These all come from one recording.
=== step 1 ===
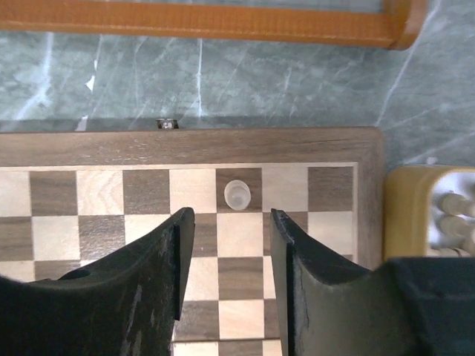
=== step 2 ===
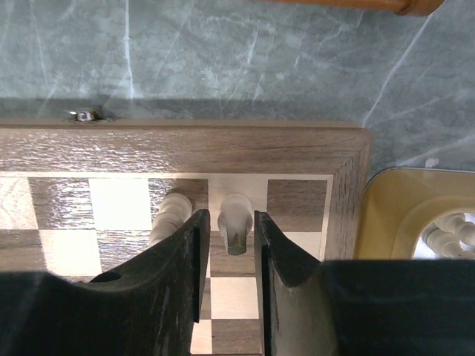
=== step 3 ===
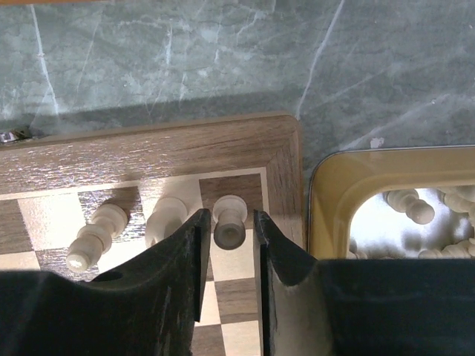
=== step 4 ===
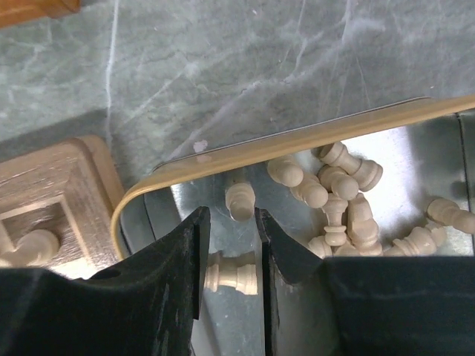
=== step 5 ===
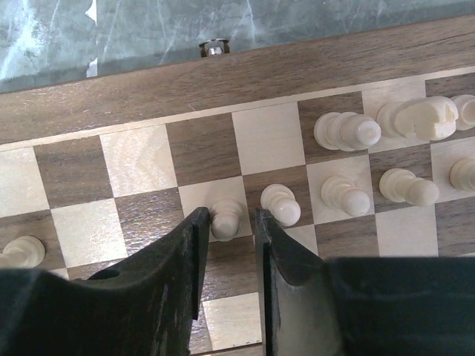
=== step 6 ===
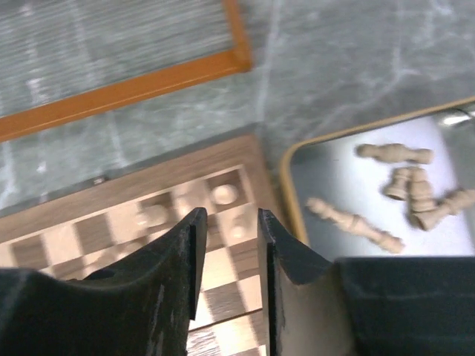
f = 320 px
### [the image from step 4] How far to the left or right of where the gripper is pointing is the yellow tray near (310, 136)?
right 3.3 centimeters

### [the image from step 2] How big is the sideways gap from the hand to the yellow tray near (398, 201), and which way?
right 8.4 centimeters

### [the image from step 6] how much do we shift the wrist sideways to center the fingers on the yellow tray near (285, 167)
right 3.6 centimeters

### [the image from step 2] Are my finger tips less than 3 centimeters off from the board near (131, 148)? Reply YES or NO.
NO

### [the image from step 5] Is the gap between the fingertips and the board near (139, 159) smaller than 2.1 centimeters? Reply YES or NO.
NO

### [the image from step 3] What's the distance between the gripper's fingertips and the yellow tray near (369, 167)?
around 6.9 centimeters

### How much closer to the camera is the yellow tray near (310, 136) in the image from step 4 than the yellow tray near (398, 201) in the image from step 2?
2.9 centimeters

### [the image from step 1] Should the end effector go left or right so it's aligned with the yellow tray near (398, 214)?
right

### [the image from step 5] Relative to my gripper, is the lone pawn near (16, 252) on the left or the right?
left

